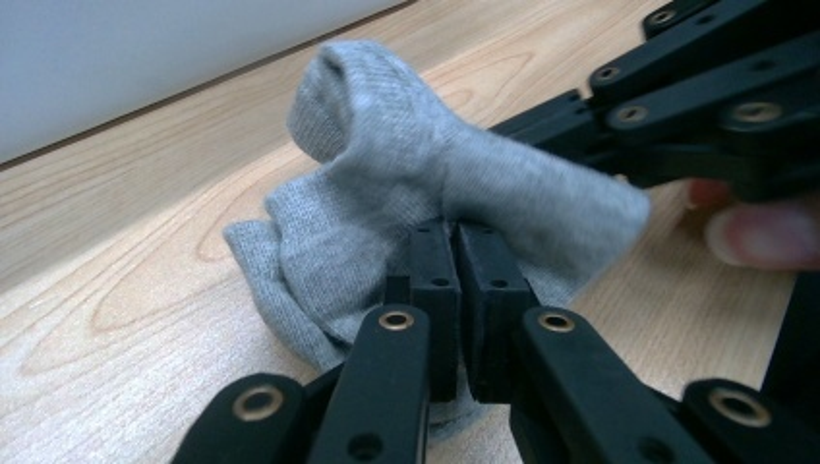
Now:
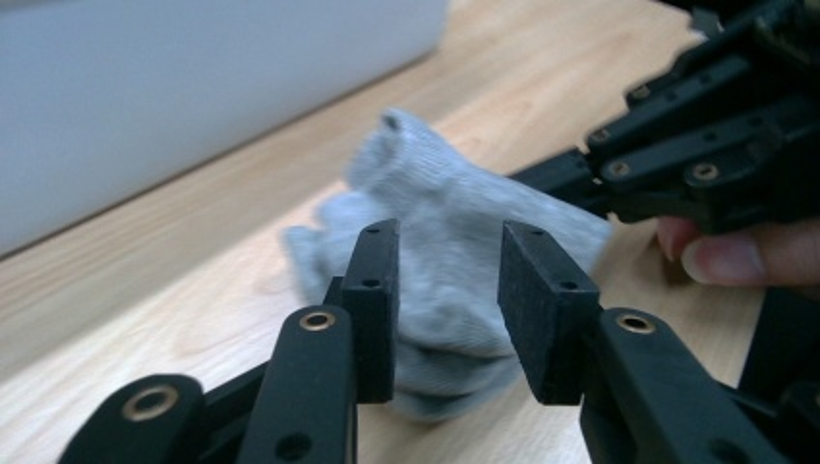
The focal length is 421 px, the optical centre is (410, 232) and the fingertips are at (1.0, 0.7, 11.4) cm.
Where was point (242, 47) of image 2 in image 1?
out of view
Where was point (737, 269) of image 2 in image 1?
[780, 248]
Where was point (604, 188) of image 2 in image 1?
[611, 141]
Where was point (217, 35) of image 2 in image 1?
out of view
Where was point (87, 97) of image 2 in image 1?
out of view
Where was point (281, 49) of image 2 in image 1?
out of view
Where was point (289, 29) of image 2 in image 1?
out of view
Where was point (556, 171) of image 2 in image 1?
[548, 119]
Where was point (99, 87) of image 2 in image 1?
out of view
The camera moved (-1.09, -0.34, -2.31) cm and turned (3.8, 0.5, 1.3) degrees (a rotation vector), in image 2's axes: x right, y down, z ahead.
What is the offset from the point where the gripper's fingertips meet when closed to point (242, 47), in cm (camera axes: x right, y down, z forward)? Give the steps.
Same point in image 1: out of view, so can't triangulate
Estimated depth ≈ 15.4 cm
Right of the camera = (x - centre x) · depth / focal length = (242 - 410) · 15.4 / 421 = -6.1 cm
Down from the camera = (y - centre y) · depth / focal length = (47 - 232) · 15.4 / 421 = -6.8 cm
Offset = (right, down, depth) - fingertips = (-6.1, -6.8, 15.4) - (1.0, 0.7, 11.4) = (-7.1, -7.5, 4.0) cm
Between the fingers? no
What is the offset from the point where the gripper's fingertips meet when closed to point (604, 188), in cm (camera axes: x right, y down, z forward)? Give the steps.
Same point in image 1: (611, 141)
Lens distortion: small
Corrected for the turn = (611, 141) rotated by (-3.8, -0.5, -1.3) degrees = (602, 166)
Disparity in y = 166 - 188 = -22 px
Pixels from centre = 166 - 232 = -66 px
Depth = (focal length · move down - pixels from centre · move ahead) / disparity = (421 · (-0.34) - (-66) · (-2.31)) / (-22) = (-143.14 - 152.46) / (-22) = -295.6 / (-22) = 13.4 cm
Right of the camera = (x - centre x) · depth / focal length = (604 - 410) · 13.4 / 421 = 6.2 cm
Down from the camera = (y - centre y) · depth / focal length = (188 - 232) · 13.4 / 421 = -1.4 cm
Offset = (right, down, depth) - fingertips = (6.2, -1.4, 13.4) - (1.0, 0.7, 11.4) = (5.2, -2.1, 2.0) cm
Between the fingers? no
